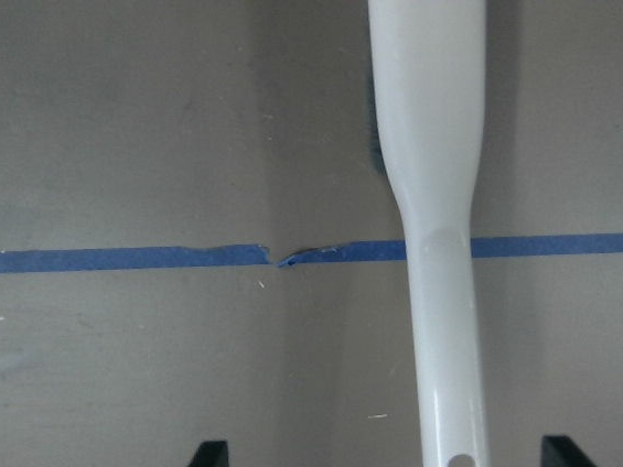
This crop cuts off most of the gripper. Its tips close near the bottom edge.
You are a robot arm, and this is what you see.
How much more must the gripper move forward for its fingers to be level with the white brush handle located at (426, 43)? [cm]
2.1 cm

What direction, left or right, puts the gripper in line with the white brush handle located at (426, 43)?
right

